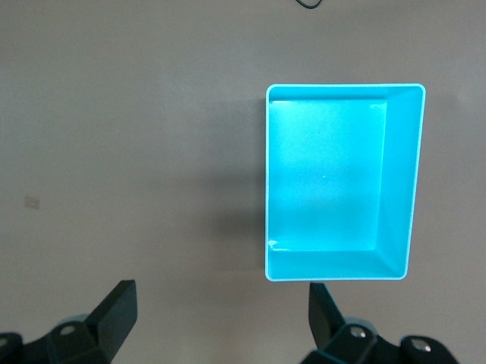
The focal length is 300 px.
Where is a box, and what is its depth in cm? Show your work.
Position in the image: (402, 183)
Edge pixels: (266, 181), (416, 182)
Size in the image = sqrt((416 - 266)^2 + (182 - 181)^2) = 150 px
Physical size: about 25.4 cm
Depth = focal length * physical size / size in the image = 300 * 25.4 / 150 = 50.8 cm
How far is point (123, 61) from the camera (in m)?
0.529
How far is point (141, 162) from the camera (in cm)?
56.0
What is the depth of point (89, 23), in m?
0.518
